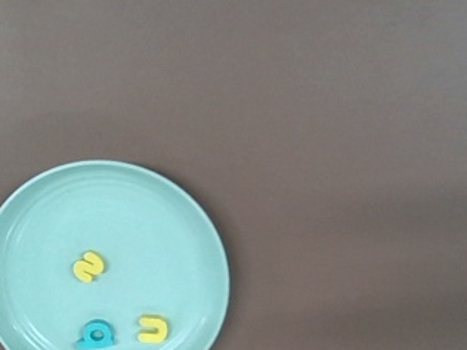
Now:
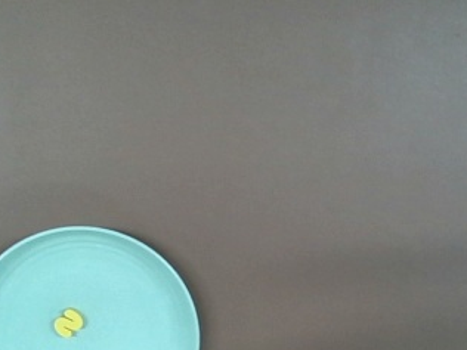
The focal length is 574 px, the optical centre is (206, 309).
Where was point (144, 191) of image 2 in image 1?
[168, 120]
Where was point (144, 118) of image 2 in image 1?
[167, 37]
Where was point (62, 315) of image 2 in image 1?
[82, 258]
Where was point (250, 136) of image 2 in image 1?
[287, 56]
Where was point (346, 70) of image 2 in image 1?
out of view
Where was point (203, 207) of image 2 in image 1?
[233, 138]
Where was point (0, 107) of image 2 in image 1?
[9, 26]
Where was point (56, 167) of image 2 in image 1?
[72, 95]
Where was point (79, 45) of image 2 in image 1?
out of view
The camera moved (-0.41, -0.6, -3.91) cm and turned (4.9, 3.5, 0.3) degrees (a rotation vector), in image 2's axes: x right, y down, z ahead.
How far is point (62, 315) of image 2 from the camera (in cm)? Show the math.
Same point in image 1: (82, 258)
Lens distortion: small
Without the rotation = (82, 258) rotated by (-4.9, -3.5, -0.3) degrees = (45, 308)
Disparity in x = 45 − 62 = -17 px
Pixels from centre = 45 − 206 = -161 px
Depth = (focal length × move right − pixels from centre × move ahead) ÷ disparity = (574 × (-0.41) − (-161) × (-3.91)) ÷ (-17) = (-235.34 − 629.51) ÷ (-17) = -864.85 ÷ (-17) = 50.9 cm
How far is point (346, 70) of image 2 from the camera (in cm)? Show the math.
Same point in image 1: out of view, so can't triangulate
Estimated depth ≈ 47.8 cm
